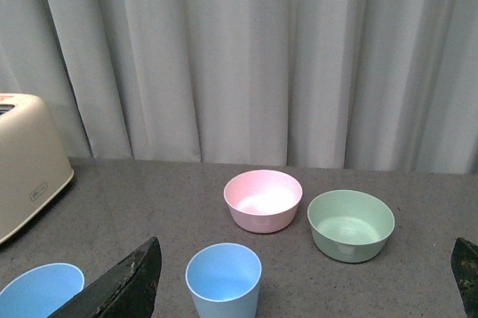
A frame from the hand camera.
Q: Measure the gap from the fingertips to the cup at <223, 274>. Tell me briefly.
A: About 32.6 cm.
